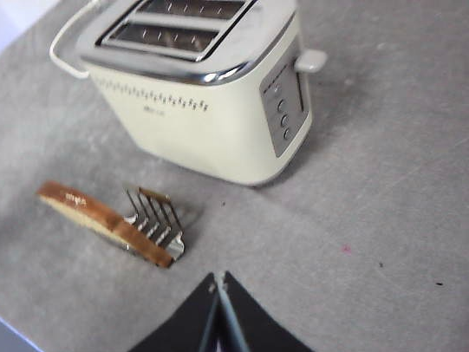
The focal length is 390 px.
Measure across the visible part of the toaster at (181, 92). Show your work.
Actual span: about 24.8 cm
Edges: (100, 92), (308, 92)
Span in the image = 308 - 100 = 208 px
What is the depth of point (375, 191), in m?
0.444
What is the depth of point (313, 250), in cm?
42.4
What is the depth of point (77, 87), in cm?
75.1
